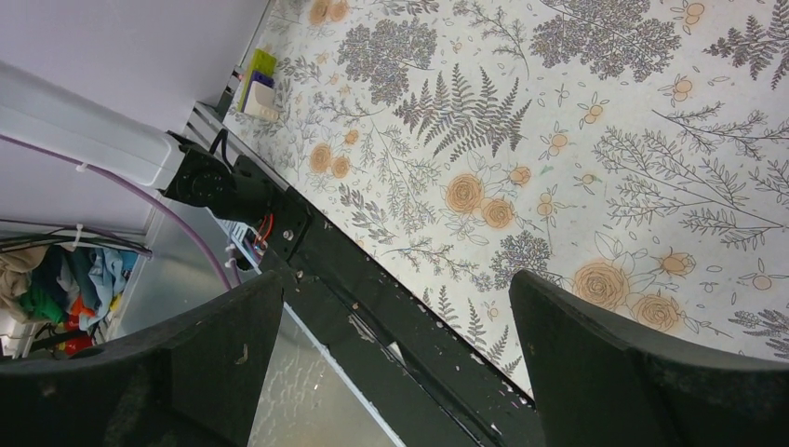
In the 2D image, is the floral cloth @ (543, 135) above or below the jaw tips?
The floral cloth @ (543, 135) appears above the jaw tips in the 2D image.
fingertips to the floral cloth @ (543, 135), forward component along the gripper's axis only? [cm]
The floral cloth @ (543, 135) is 21.1 cm ahead.
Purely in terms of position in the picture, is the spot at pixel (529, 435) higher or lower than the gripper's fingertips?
In the picture, the spot at pixel (529, 435) appears lower than the gripper's fingertips.
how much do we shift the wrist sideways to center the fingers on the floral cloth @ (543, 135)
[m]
About 0.130 m to the right.
